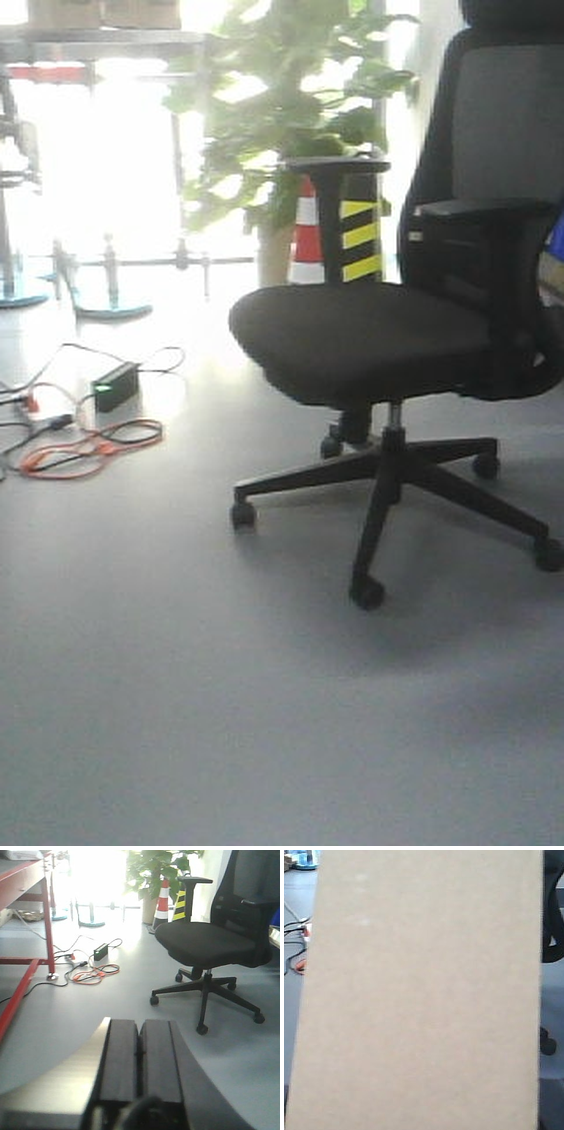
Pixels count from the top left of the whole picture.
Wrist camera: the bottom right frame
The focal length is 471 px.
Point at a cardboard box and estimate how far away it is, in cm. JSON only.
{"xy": [420, 1009], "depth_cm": 8.4}
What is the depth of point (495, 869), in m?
0.089
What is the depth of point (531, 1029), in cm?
8.4
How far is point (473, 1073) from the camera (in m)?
0.082
